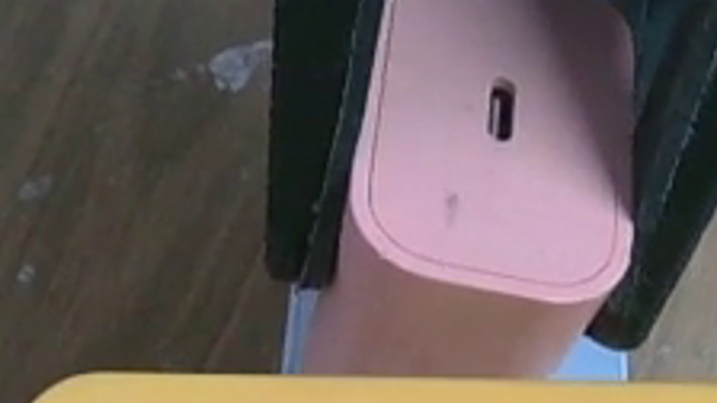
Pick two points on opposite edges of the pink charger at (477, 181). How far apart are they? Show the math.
Physical size ~ 2.7 cm
Endpoints: (356, 154), (630, 217)
Size in pixels = sqrt((630 - 356)**2 + (217 - 154)**2) = 281 px
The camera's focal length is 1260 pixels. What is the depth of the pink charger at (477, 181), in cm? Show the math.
Depth = focal length * physical size / size in pixels = 1260 * 2.7 / 281 = 12.1 cm
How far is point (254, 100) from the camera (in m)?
0.216
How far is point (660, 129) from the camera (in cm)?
11.9
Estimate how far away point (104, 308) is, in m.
0.194
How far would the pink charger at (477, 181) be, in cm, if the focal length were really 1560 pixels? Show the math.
Depth = focal length * physical size / size in pixels = 1560 * 2.7 / 281 = 15.0 cm
